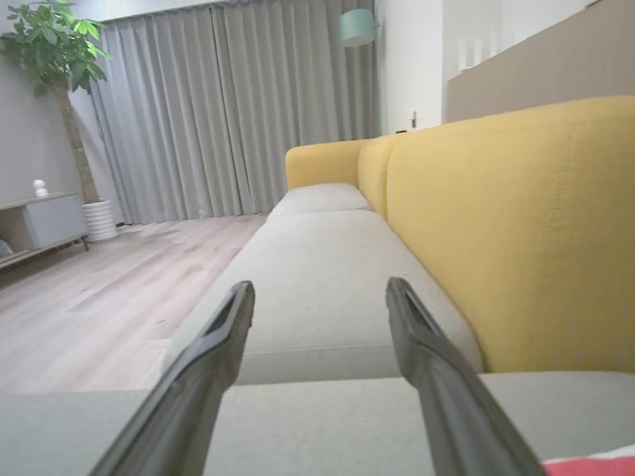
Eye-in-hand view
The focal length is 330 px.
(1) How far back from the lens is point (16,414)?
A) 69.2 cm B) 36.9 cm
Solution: B) 36.9 cm
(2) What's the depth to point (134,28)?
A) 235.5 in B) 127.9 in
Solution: B) 127.9 in
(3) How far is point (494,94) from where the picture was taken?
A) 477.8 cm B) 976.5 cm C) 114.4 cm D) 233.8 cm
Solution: C) 114.4 cm
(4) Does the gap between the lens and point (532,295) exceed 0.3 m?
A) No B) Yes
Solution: B) Yes
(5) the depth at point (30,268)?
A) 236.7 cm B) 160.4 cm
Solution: A) 236.7 cm
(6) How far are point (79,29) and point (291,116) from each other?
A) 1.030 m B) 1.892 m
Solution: B) 1.892 m
